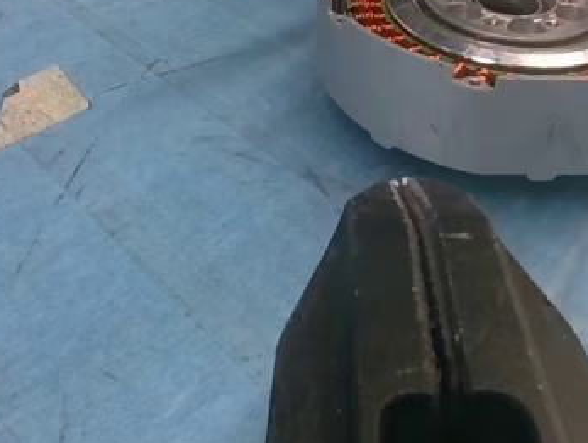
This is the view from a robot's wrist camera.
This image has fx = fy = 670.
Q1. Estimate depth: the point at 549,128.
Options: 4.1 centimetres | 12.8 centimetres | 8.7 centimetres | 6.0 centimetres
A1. 12.8 centimetres

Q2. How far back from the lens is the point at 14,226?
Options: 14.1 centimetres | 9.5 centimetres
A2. 14.1 centimetres

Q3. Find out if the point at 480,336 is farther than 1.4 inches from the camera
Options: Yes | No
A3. Yes

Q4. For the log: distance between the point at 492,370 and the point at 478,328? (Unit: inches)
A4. 0.2 inches

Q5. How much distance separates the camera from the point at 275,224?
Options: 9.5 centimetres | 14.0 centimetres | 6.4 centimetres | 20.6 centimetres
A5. 14.0 centimetres

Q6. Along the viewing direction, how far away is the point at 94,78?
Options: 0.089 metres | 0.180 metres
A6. 0.180 metres

